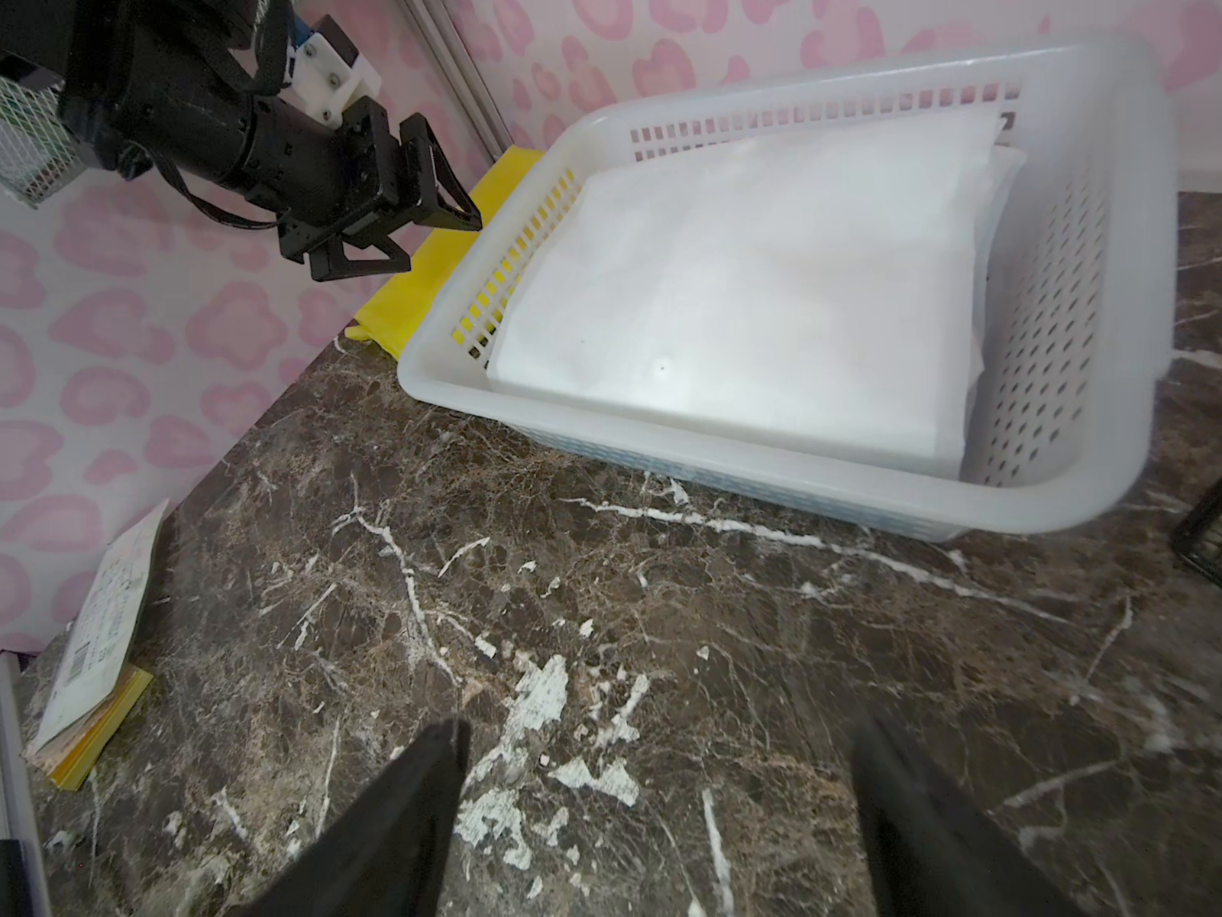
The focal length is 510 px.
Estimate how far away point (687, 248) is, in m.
0.296
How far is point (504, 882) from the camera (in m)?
0.248
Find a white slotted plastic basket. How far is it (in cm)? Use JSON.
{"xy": [1078, 294], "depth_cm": 20.9}
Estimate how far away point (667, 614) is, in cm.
28.8
